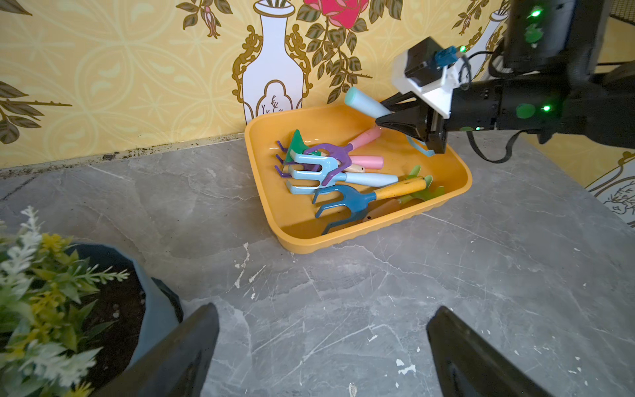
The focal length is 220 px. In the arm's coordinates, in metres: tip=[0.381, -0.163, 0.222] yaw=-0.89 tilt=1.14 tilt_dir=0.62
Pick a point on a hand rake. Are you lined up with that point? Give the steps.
Hand rake: at (366, 102)
Going straight down, the gripper lands at: (294, 357)
Error right in the picture ≈ 0.074 m
Error up in the picture ≈ 0.261 m
Picture right, in the arm's axes = (cos(yaw), sin(yaw)) = (cos(-0.89), sin(-0.89)) = (0.629, -0.777)
Picture up, in the arm's axes = (-sin(yaw), cos(yaw)) = (0.777, 0.629)
Move = error right × picture right + error up × picture up = 0.074 × (0.629, -0.777) + 0.261 × (0.777, 0.629) = (0.249, 0.107) m
Goal = tip + move = (0.381, -0.163) + (0.249, 0.107) = (0.630, -0.056) m
Distance to move = √(0.249² + 0.107²) = 0.271 m
Lined up (within 0.02 m)? 0.271 ≥ 0.02, so no
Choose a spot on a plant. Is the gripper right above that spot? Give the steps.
Plant: at (66, 308)
Going straight down, the gripper lands at: (294, 357)
Error right in the picture ≈ -0.151 m
Error up in the picture ≈ 0.013 m
Picture right, in the arm's axes = (cos(yaw), sin(yaw)) = (cos(-0.89), sin(-0.89)) = (0.629, -0.777)
Picture up, in the arm's axes = (-sin(yaw), cos(yaw)) = (0.777, 0.629)
Move = error right × picture right + error up × picture up = -0.151 × (0.629, -0.777) + 0.013 × (0.777, 0.629) = (-0.085, 0.126) m
Goal = tip + move = (0.381, -0.163) + (-0.085, 0.126) = (0.296, -0.037) m
Distance to move = √((-0.085)² + 0.126²) = 0.152 m
Lined up (within 0.02 m)? 0.152 ≥ 0.02, so no
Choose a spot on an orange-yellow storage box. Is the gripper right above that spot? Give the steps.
Orange-yellow storage box: at (341, 237)
Going straight down, the gripper lands at: (294, 357)
Error right in the picture ≈ 0.051 m
Error up in the picture ≈ 0.119 m
Picture right, in the arm's axes = (cos(yaw), sin(yaw)) = (cos(-0.89), sin(-0.89)) = (0.629, -0.777)
Picture up, in the arm's axes = (-sin(yaw), cos(yaw)) = (0.777, 0.629)
Move = error right × picture right + error up × picture up = 0.051 × (0.629, -0.777) + 0.119 × (0.777, 0.629) = (0.125, 0.035) m
Goal = tip + move = (0.381, -0.163) + (0.125, 0.035) = (0.506, -0.128) m
Distance to move = √(0.125² + 0.035²) = 0.130 m
Lined up (within 0.02 m)? 0.130 ≥ 0.02, so no
